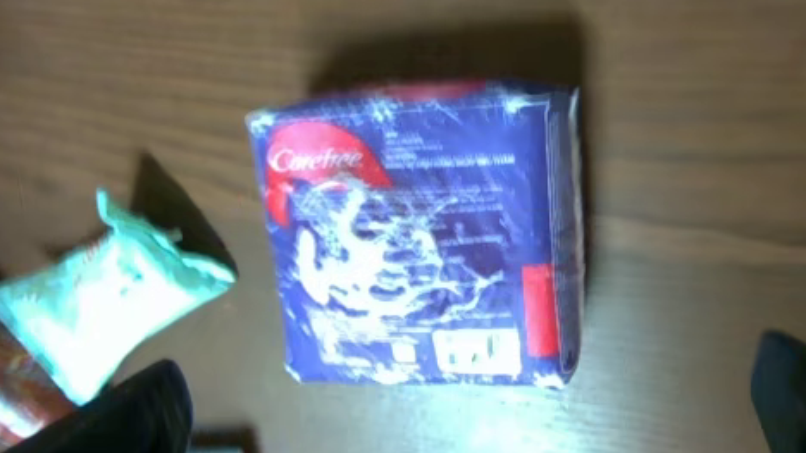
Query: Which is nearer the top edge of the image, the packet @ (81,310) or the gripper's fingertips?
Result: the packet @ (81,310)
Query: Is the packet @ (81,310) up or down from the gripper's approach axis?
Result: down
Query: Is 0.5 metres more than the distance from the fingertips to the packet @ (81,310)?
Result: yes
